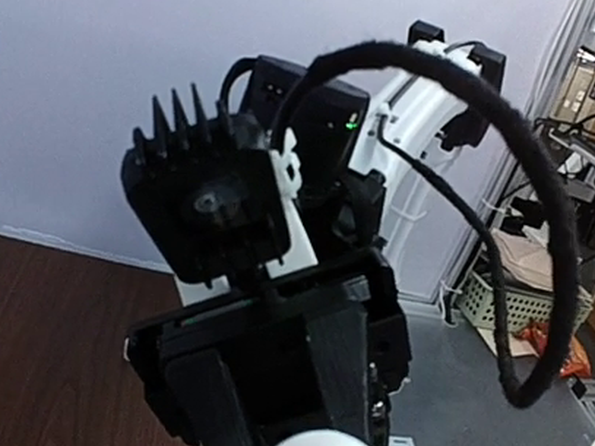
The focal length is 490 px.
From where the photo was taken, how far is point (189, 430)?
0.179 meters

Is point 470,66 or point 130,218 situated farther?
point 130,218

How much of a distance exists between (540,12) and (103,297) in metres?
0.768

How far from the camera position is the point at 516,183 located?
2.501 ft

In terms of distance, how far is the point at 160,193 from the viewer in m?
0.110

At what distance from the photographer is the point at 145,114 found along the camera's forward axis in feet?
2.210

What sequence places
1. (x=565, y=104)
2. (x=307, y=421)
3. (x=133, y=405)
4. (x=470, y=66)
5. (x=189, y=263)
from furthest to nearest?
1. (x=565, y=104)
2. (x=133, y=405)
3. (x=470, y=66)
4. (x=307, y=421)
5. (x=189, y=263)

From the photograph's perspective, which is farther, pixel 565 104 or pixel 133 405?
pixel 565 104

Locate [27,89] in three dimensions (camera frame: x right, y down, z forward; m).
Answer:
(-0.396, -0.195, 0.632)

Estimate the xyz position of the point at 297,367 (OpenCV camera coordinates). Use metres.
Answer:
(0.000, 0.049, 0.163)

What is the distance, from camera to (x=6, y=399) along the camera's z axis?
1.412 feet

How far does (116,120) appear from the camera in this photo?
672 millimetres

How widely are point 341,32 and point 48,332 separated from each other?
548mm

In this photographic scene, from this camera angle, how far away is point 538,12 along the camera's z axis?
655 mm

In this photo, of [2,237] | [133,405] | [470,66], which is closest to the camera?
[470,66]

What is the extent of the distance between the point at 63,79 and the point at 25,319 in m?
0.335

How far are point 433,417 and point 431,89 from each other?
0.440m

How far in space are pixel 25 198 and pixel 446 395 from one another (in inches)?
27.78

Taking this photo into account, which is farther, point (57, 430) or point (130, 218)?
point (130, 218)

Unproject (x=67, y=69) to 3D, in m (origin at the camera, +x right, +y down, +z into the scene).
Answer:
(-0.327, -0.218, 0.628)

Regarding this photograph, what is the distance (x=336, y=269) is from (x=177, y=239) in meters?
0.069

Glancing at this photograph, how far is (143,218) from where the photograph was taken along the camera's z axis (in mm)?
115

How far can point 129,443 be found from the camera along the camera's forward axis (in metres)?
0.443
